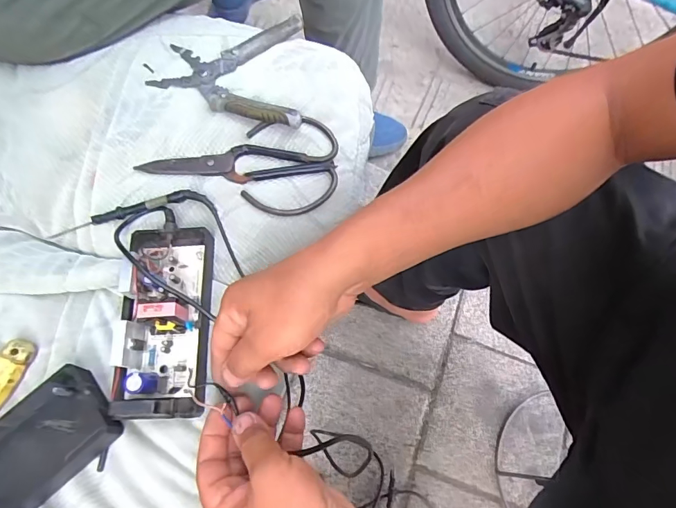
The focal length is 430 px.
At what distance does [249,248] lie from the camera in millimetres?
422

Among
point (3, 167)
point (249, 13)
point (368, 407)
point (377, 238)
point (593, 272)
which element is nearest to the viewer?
point (377, 238)

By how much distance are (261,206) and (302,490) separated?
0.255 meters

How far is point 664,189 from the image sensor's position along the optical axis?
404mm

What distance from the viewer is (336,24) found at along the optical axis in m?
0.643

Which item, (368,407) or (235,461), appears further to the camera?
(368,407)

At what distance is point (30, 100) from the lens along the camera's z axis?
454 mm

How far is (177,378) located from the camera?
0.380 meters

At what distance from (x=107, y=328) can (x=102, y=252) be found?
0.280 ft

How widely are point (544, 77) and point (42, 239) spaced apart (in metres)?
1.138

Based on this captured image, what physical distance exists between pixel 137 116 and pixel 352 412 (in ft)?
1.916

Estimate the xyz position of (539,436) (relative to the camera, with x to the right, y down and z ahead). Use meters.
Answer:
(0.362, 0.330, 0.781)

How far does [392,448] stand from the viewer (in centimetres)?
75.2

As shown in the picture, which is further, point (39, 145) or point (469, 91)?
point (469, 91)

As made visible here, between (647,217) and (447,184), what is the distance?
0.195 meters

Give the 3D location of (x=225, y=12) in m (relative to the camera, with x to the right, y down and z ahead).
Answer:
(-0.251, -0.534, 0.968)

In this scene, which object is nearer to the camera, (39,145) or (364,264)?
(364,264)

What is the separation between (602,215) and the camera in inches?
15.31

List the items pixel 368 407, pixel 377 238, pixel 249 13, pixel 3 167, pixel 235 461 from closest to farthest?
pixel 377 238 → pixel 235 461 → pixel 3 167 → pixel 368 407 → pixel 249 13

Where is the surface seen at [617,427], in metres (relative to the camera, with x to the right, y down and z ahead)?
(0.228, 0.142, 0.355)

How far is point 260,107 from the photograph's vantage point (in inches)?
17.42

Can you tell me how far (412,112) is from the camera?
1046 mm

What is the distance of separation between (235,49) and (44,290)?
0.314 metres
